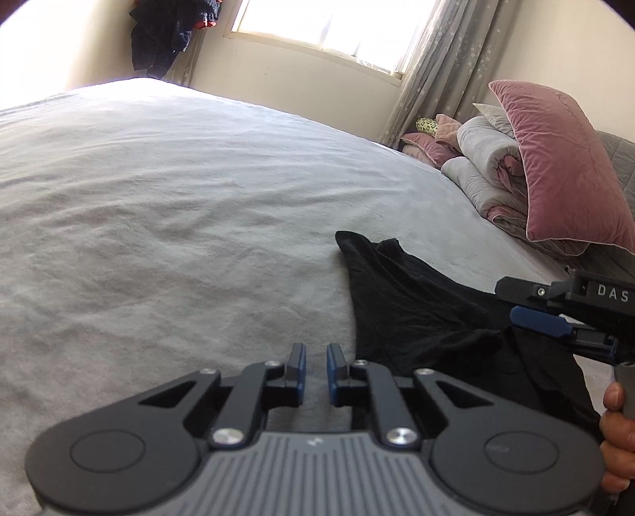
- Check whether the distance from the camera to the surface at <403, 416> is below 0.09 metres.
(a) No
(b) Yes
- b
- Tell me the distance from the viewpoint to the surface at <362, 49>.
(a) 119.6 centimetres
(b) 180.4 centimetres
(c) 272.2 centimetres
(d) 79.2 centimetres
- b
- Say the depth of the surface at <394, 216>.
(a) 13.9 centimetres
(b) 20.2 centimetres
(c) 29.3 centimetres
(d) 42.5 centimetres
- d
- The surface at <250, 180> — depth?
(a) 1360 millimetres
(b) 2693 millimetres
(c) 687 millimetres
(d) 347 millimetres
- d
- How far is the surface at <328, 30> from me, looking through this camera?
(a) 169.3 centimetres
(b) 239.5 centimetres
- a
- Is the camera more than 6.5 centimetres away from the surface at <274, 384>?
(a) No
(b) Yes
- b
